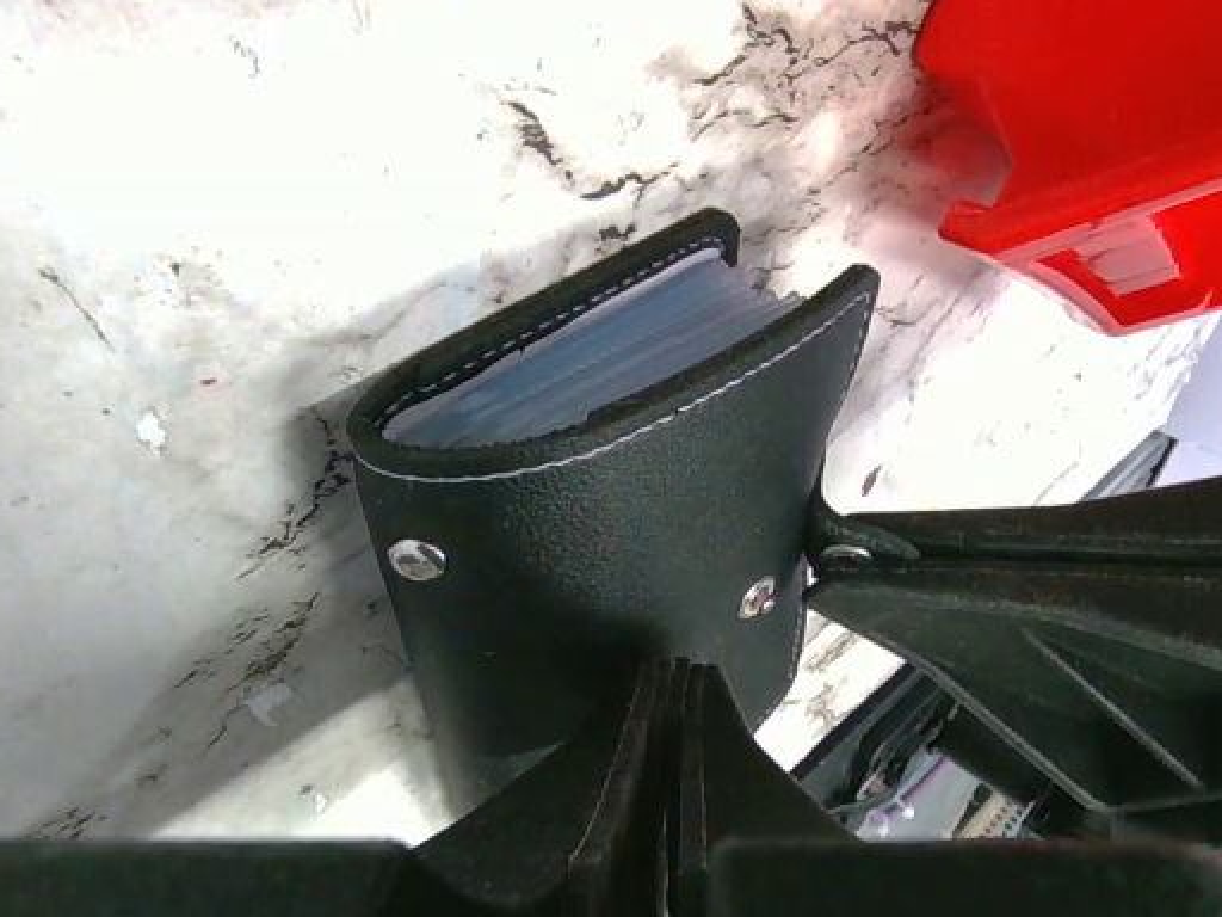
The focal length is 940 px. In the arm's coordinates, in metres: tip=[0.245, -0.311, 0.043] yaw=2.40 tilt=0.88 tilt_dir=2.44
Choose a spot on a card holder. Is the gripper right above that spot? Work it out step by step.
Card holder: pixel (607, 540)
Spot straight below the gripper: (547, 596)
Offset right in the picture ~ -0.007 m (as if seen from straight overhead; perspective puts the point's pixel right of the landing spot)
Offset up in the picture ~ 0.037 m
Picture right, in the arm's axes = (cos(yaw), sin(yaw)) = (cos(2.40), sin(2.40)) = (-0.737, 0.675)
Picture up, in the arm's axes = (-sin(yaw), cos(yaw)) = (-0.675, -0.737)
Move = offset right * picture right + offset up * picture up = -0.007 * (-0.737, 0.675) + 0.037 * (-0.675, -0.737) = (-0.020, -0.032) m
Goal = tip + move = (0.245, -0.311) + (-0.020, -0.032) = (0.225, -0.343) m
Length of the move = sqrt((-0.020)**2 + (-0.032)**2) = 0.038 m
Lined up (within 0.02 m)? 0.038 >= 0.02, so no
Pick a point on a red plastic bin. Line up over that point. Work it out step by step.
Red plastic bin: pixel (1218, 142)
Spot straight below the gripper: (547, 596)
Offset right in the picture ~ 0.083 m
Offset up in the picture ~ 0.066 m
Picture right, in the arm's axes = (cos(yaw), sin(yaw)) = (cos(2.40), sin(2.40)) = (-0.737, 0.675)
Picture up, in the arm's axes = (-sin(yaw), cos(yaw)) = (-0.675, -0.737)
Move = offset right * picture right + offset up * picture up = 0.083 * (-0.737, 0.675) + 0.066 * (-0.675, -0.737) = (-0.106, 0.007) m
Goal = tip + move = (0.245, -0.311) + (-0.106, 0.007) = (0.139, -0.304) m
Length of the move = sqrt((-0.106)**2 + 0.007**2) = 0.106 m
Already lined up (within 0.02 m)? 0.106 >= 0.02, so no
